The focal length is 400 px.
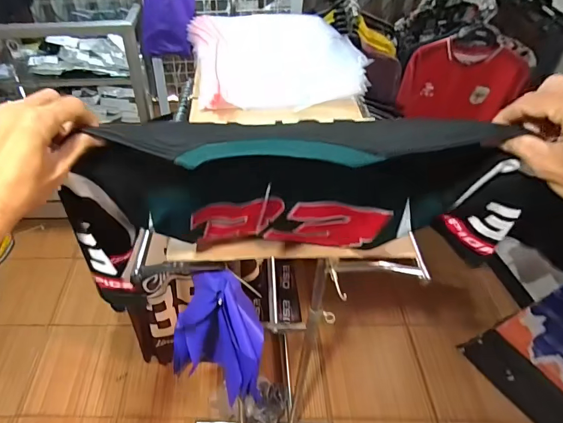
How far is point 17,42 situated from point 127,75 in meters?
0.413

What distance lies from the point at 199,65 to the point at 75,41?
0.702m

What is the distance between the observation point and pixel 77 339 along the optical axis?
62.66 inches

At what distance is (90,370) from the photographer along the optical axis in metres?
1.505

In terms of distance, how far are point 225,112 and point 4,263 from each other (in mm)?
1571

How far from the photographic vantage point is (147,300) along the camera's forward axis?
1261 mm

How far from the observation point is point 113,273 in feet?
1.448

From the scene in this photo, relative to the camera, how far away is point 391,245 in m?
0.702

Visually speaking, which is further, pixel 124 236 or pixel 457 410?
pixel 457 410

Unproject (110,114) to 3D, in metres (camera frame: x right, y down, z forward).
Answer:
(-0.760, -0.426, 1.711)

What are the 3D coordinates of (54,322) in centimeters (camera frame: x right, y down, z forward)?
(-100.6, 49.4, 163.0)

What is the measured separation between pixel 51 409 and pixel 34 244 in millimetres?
869

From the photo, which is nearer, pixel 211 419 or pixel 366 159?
pixel 366 159

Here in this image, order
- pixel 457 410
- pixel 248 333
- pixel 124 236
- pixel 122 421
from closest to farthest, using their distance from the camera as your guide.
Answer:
pixel 124 236 < pixel 248 333 < pixel 122 421 < pixel 457 410

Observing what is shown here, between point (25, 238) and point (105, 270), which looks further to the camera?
point (25, 238)

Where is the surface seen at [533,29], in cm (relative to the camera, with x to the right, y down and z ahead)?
(87.9, -64.0, 160.1)

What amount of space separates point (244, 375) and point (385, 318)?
1125 mm

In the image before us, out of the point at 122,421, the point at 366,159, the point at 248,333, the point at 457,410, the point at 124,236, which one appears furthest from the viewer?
the point at 457,410

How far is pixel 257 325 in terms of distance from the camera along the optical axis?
0.790m

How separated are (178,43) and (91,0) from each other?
1222mm

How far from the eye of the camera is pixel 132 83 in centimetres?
154.5

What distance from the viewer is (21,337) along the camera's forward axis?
157.6 cm

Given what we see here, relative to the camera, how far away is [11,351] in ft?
4.980
